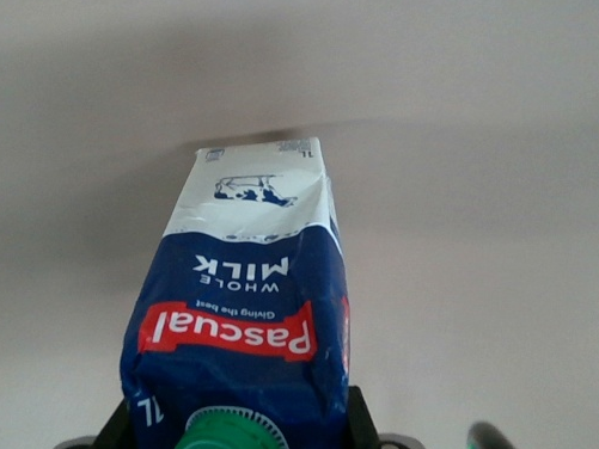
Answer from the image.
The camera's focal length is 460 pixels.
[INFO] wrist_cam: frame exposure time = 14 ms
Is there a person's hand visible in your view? No, there is no hand in view.
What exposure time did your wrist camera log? 14 ms
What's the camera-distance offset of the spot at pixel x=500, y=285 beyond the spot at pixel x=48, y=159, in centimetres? approx. 8.6 centimeters
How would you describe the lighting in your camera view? Dim, with soft shadows
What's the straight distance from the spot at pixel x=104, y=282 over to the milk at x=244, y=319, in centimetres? approx. 29.0 centimeters
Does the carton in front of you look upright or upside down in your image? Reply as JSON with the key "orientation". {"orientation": "upside down"}
